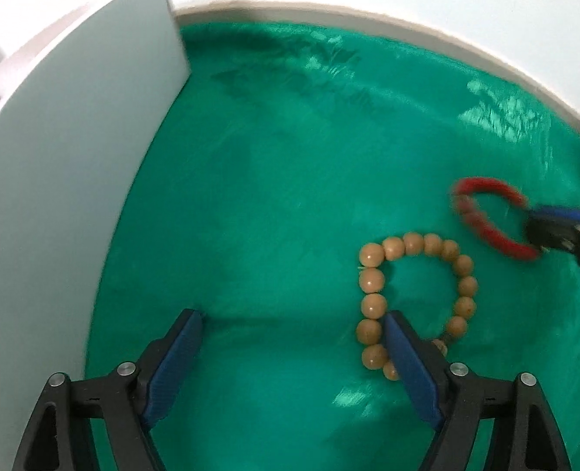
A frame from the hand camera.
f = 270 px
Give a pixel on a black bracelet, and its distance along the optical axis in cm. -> No black bracelet in this image
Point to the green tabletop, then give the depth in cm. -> (274,198), 13.6 centimetres
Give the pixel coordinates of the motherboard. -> Motherboard not visible
